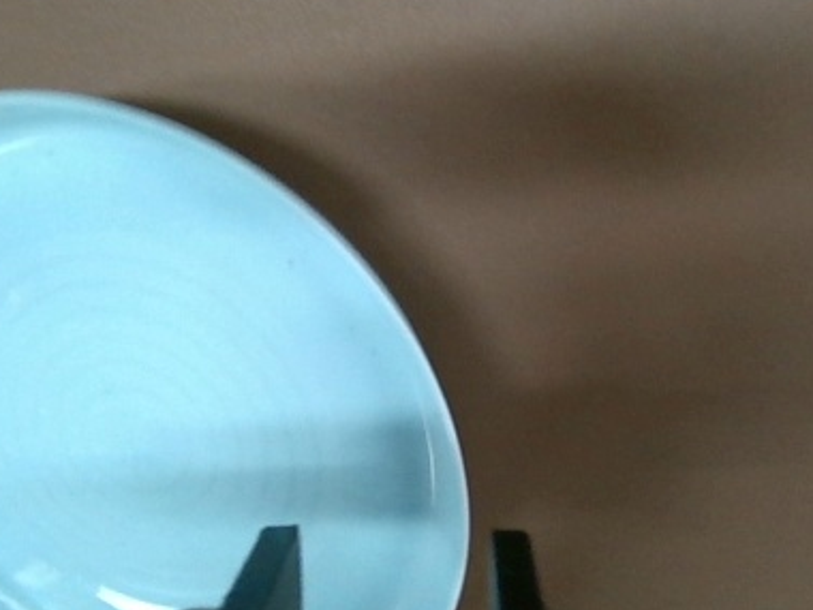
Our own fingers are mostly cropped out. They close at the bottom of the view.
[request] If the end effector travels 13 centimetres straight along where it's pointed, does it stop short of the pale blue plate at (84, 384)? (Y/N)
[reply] N.
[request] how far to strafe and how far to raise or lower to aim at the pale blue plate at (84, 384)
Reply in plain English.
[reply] Move the gripper 8.7 centimetres to the left and 2.5 centimetres up.
